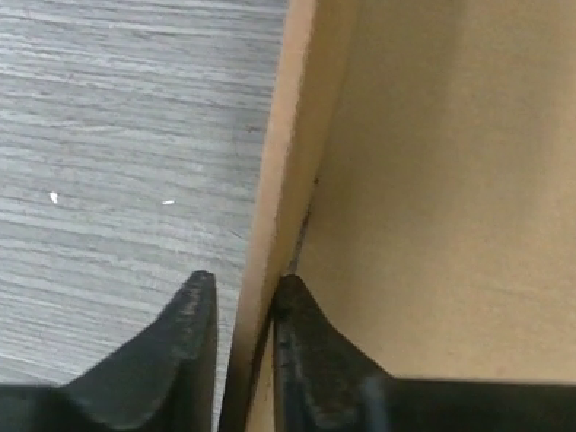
(1) Need depth of pixel (347, 76) from the camera. I need it in cm.
Solution: 15.5
(2) How far away from the viewer does pixel (423, 60) sit, in cm?
Solution: 15.2
(3) Guess how far pixel (18, 317) is from the lens. I need it in cm.
Solution: 19.2
(4) Depth check: which is nearer the camera, pixel (341, 178) or pixel (6, 355)?
Solution: pixel (341, 178)
(5) Camera distance of pixel (200, 193), in cm?
Solution: 17.3
(6) Estimate depth: pixel (131, 76). I need it in cm.
Solution: 17.1
